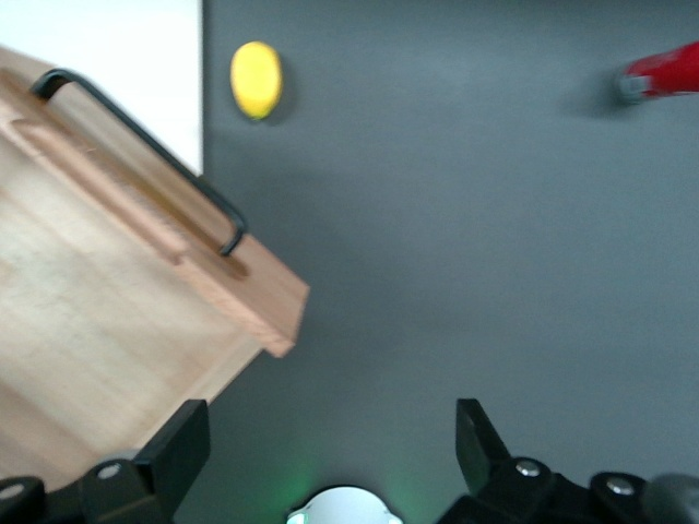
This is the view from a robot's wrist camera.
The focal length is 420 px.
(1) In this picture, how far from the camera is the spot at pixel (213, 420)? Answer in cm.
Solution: 64.8 centimetres
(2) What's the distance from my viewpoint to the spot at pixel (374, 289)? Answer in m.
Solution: 0.599 metres
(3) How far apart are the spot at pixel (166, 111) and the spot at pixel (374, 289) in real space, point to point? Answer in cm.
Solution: 35.7 centimetres
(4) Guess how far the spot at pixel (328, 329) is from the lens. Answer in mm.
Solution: 613 millimetres
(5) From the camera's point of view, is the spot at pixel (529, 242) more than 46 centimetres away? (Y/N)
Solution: Y
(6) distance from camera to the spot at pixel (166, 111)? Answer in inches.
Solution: 20.7 inches
